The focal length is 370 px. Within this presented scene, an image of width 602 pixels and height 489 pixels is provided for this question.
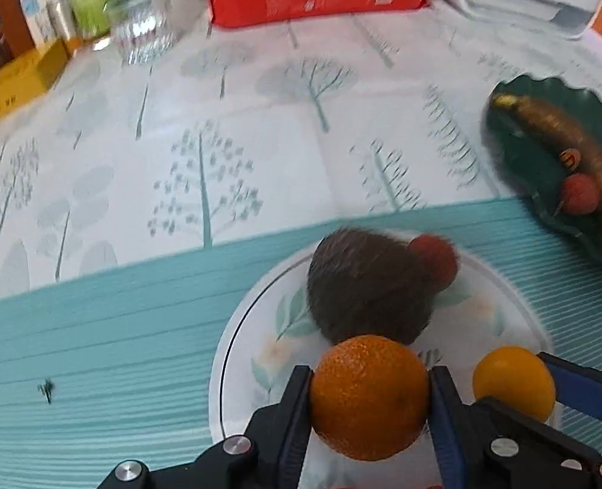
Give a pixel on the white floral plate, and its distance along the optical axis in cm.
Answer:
(271, 310), 20.9 cm

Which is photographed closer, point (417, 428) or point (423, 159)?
point (417, 428)

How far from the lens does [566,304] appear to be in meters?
0.194

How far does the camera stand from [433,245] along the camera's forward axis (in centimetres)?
19.1

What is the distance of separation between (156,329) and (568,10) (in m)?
0.661

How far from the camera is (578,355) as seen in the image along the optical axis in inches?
6.90

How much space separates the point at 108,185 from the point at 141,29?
23.3cm

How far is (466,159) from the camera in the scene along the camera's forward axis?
0.263 m

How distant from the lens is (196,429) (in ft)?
0.576

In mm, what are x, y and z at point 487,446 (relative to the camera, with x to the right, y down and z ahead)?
(40, 45, 66)

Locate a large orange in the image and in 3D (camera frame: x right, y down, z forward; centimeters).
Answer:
(370, 397), at (1.8, 4.1, 9.1)

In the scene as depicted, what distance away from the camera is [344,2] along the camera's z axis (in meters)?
0.393

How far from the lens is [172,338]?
0.669ft

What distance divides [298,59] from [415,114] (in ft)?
0.462

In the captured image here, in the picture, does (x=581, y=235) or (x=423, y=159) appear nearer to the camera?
(x=581, y=235)

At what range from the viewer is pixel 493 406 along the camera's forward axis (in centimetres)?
10.3

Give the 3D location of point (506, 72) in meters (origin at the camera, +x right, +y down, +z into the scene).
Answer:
(0.220, -0.204, 0.338)

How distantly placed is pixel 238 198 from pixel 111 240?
100 millimetres

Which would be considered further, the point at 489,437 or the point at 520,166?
the point at 520,166
